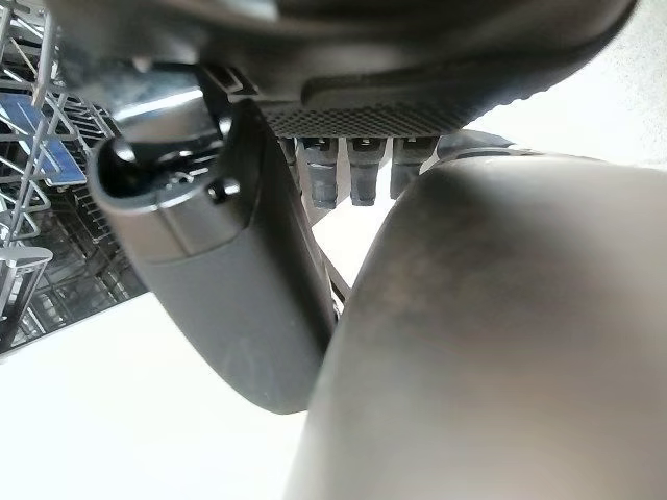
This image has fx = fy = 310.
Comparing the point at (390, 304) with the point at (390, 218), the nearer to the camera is the point at (390, 304).
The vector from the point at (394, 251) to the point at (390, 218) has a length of 19 mm.
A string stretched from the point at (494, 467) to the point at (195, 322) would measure 55 mm.
